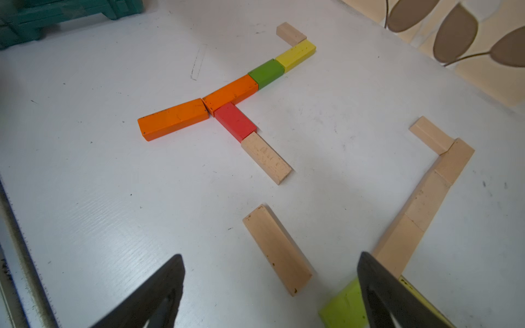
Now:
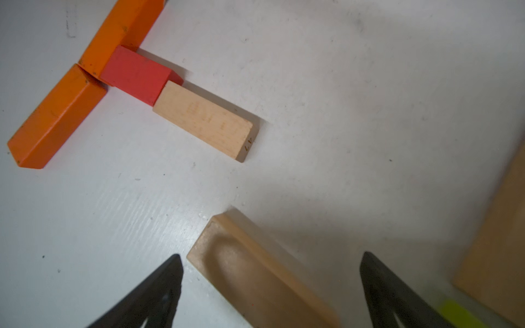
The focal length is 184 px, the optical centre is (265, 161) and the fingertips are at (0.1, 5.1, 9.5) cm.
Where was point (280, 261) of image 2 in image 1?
[286, 239]
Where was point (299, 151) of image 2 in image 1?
[307, 190]
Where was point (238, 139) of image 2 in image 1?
[283, 173]
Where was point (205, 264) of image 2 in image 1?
[252, 227]
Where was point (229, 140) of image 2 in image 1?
[278, 171]
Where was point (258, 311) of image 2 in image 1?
[274, 256]
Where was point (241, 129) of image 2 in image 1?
[285, 169]
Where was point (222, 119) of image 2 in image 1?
[277, 161]
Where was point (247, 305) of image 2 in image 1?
[269, 252]
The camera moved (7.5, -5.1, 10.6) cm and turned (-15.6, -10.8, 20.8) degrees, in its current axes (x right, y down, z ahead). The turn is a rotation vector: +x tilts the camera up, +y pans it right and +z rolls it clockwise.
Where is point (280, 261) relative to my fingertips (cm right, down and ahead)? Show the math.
Same point in image 1: (286, 239)
Lens distortion: small
With the camera's turn undone = (286, 239) rotated by (15.6, 10.8, -20.8) degrees = (337, 170)
Disparity in y = 170 - 261 = -91 px
Pixels from centre = 170 - 161 = 9 px
Depth = (focal length * move down - pixels from centre * move ahead) / disparity = (184 * (-5.1) - 9 * 10.6) / (-91) = (-938.4 - 95.4) / (-91) = -1033.8 / (-91) = 11.4 cm
Right of the camera ≈ 0.9 cm
Down from the camera ≈ 5.9 cm
Offset = (right, down, depth) - fingertips = (0.9, 5.9, 11.4) - (0.1, 5.1, 9.5) = (0.8, 0.8, 1.9) cm
Would the fingertips close on that exact spot? maybe
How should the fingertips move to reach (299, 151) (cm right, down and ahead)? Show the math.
Same point in image 1: (307, 190)
Lens distortion: small
With the camera's turn undone = (307, 190) rotated by (15.6, 10.8, -20.8) degrees = (344, 116)
Disparity in x = 344 - 299 = 45 px
Pixels from centre = 344 - 265 = 79 px
Depth = (focal length * move right - pixels from centre * move ahead) / disparity = (184 * 7.5 - 79 * 10.6) / 45 = (1380 - 837.4) / 45 = 542.6 / 45 = 12.1 cm
Right of the camera = (x - centre x) * depth / focal length = (299 - 265) * 12.1 / 184 = 2.2 cm
Down from the camera = (y - centre y) * depth / focal length = (151 - 161) * 12.1 / 184 = -0.7 cm
Offset = (right, down, depth) - fingertips = (2.2, -0.7, 12.1) - (0.1, 5.1, 9.5) = (2.1, -5.8, 2.6) cm
Would the fingertips close on that exact spot? no
